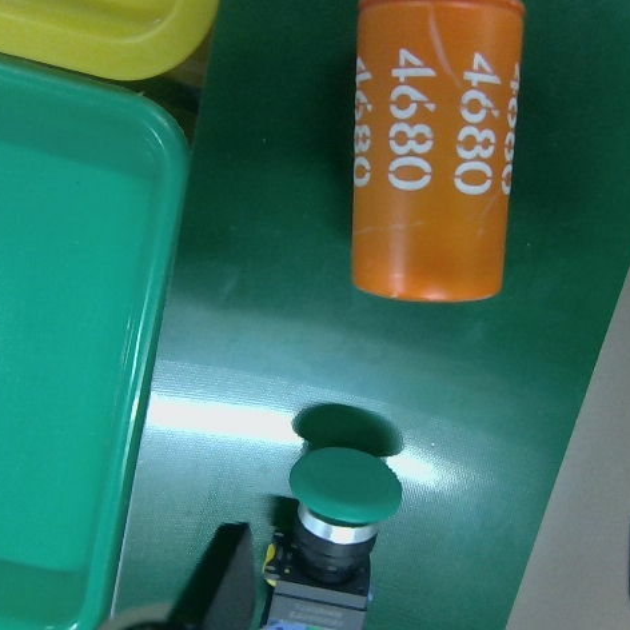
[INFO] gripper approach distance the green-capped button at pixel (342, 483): 4cm.
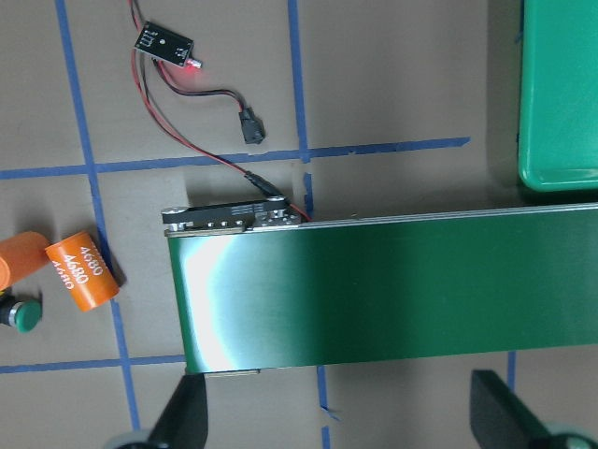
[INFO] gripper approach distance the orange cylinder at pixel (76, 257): 30cm.
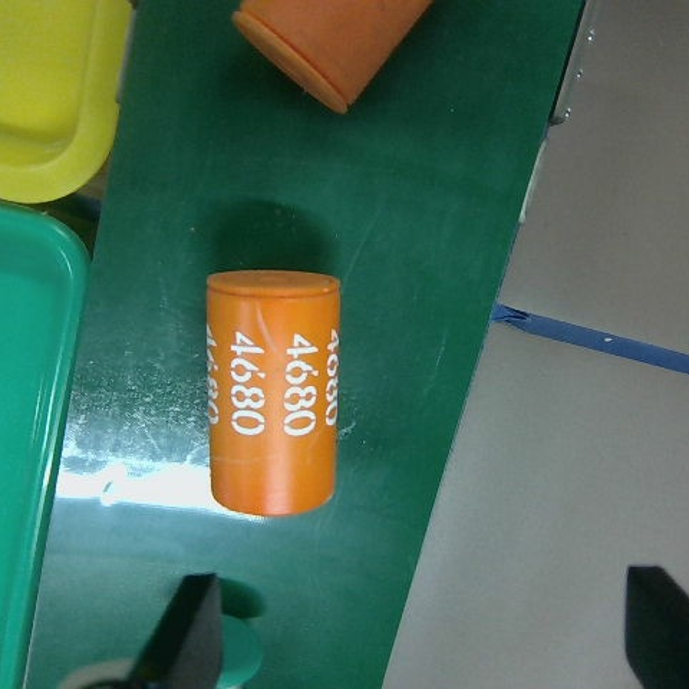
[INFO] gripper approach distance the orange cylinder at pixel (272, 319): 4cm.
